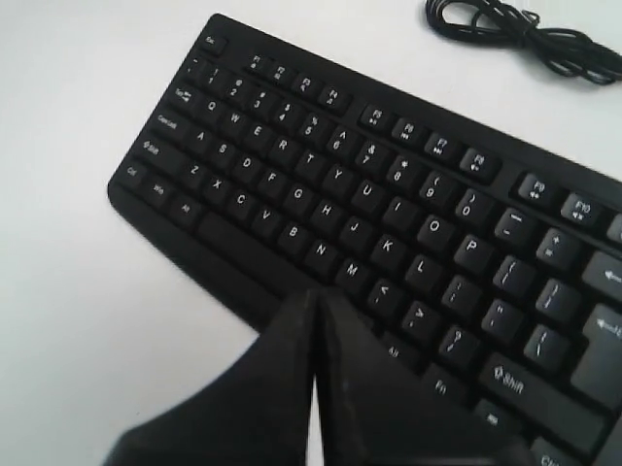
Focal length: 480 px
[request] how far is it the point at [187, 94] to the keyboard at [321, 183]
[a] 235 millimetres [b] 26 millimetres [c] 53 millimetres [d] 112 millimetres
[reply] [d]
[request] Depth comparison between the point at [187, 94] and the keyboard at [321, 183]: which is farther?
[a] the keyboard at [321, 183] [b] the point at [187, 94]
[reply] [b]
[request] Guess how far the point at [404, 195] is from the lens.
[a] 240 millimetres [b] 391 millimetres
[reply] [a]
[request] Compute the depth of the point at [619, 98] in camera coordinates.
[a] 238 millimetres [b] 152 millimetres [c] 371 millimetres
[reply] [a]
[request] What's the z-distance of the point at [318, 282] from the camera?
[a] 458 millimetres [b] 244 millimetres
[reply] [b]
